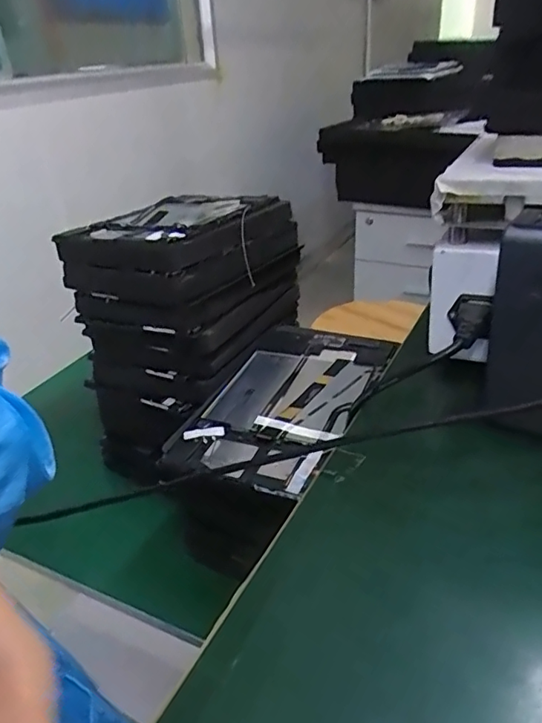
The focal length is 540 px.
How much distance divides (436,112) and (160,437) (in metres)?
1.152

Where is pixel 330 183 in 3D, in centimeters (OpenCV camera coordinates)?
(17.5, -52.7, 160.3)

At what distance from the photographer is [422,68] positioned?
1436mm

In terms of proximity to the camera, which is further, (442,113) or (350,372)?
(442,113)

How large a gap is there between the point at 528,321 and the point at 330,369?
26.3cm

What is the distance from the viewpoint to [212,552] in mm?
536

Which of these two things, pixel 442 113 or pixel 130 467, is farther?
pixel 442 113

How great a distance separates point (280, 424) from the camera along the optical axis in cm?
48.2

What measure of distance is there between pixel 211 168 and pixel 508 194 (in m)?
1.551

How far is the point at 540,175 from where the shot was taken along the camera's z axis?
33.9 cm

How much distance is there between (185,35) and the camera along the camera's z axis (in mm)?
1563

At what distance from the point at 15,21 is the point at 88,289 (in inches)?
38.79

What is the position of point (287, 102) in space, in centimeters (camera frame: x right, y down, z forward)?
(4.8, -74.9, 156.0)

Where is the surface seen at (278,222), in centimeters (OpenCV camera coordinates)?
(0.9, -17.0, 66.1)

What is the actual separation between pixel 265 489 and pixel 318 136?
126.2cm

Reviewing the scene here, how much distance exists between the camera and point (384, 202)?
142.6 cm

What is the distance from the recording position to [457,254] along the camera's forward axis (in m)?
0.378

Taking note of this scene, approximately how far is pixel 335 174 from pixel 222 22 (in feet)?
1.709

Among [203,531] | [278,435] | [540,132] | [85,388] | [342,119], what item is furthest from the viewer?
[342,119]

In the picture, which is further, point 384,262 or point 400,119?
point 384,262

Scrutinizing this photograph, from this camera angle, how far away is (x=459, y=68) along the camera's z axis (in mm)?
1241

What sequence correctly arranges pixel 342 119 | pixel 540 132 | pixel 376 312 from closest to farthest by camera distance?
pixel 540 132
pixel 376 312
pixel 342 119

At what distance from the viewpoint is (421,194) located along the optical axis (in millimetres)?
1298
